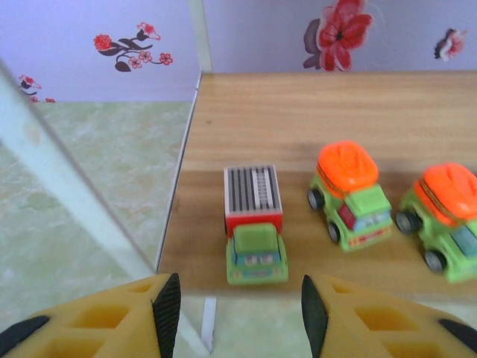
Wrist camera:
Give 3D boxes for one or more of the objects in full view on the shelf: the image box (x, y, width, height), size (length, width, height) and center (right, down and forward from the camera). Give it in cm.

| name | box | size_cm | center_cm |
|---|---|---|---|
| green toy truck | [224, 166, 64, 119] | [4.7, 2.8, 3.7] | [0.8, 2.4, 14.7] |
| green toy truck | [308, 141, 86, 111] | [4.7, 2.8, 3.6] | [5.8, 1.1, 15.6] |

